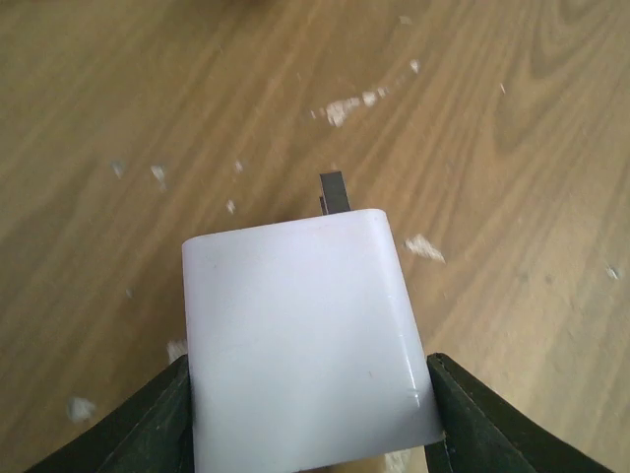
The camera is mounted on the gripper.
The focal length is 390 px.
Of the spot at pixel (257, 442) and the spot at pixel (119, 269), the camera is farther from the spot at pixel (119, 269).
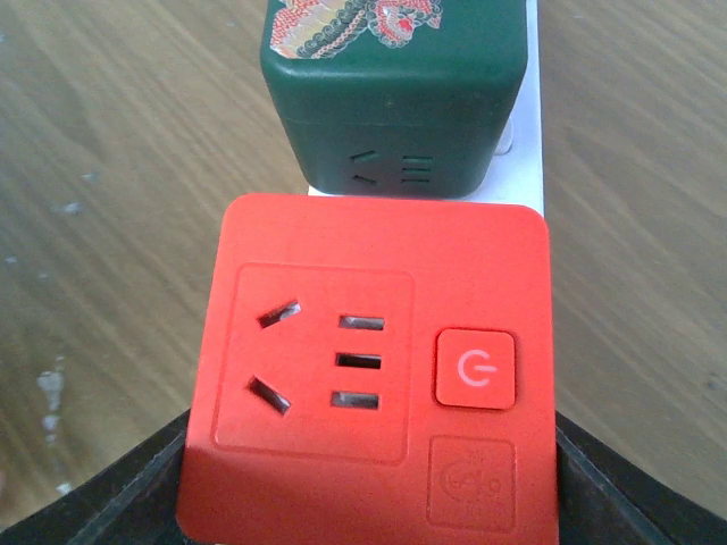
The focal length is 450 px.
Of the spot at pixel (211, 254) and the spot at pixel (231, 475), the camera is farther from the spot at pixel (211, 254).
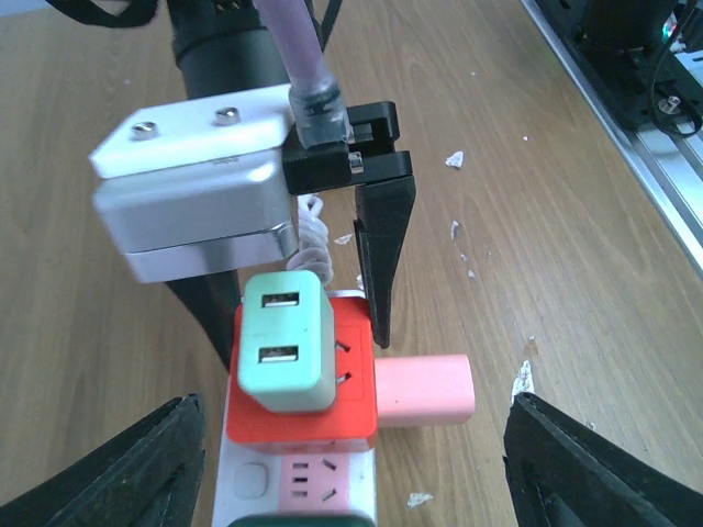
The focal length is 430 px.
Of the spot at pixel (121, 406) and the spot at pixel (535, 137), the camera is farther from the spot at pixel (535, 137).
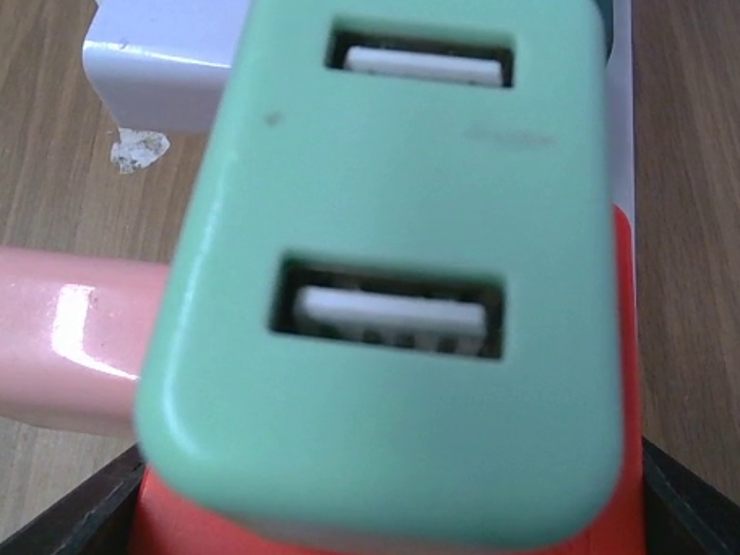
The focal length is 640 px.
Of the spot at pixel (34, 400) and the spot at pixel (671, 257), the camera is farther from the spot at pixel (671, 257).
